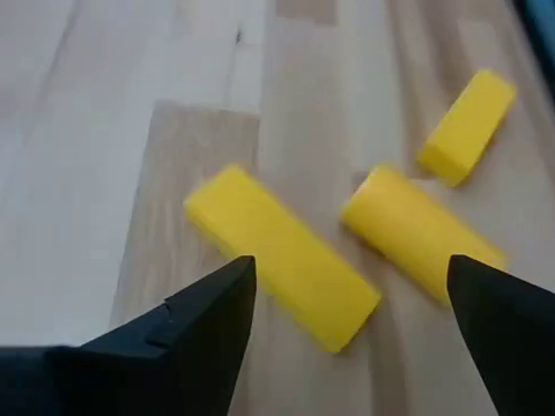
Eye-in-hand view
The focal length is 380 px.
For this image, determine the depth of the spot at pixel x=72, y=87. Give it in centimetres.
16.6 centimetres
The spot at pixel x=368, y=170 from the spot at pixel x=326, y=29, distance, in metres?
0.095 metres
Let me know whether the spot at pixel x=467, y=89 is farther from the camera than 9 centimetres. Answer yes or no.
yes
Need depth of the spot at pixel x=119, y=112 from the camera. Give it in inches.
6.5 inches
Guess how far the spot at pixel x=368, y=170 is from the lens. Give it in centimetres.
17.4 centimetres
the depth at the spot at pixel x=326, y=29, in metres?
0.214 metres
